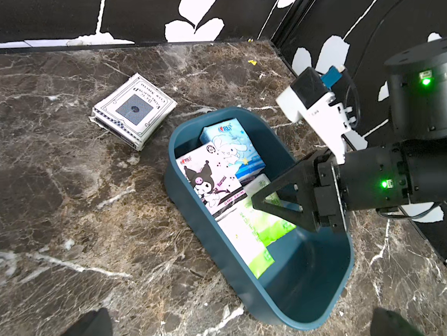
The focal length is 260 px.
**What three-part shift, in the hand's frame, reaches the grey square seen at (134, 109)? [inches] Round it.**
Go 5 inches left, 0 inches up and 10 inches forward.

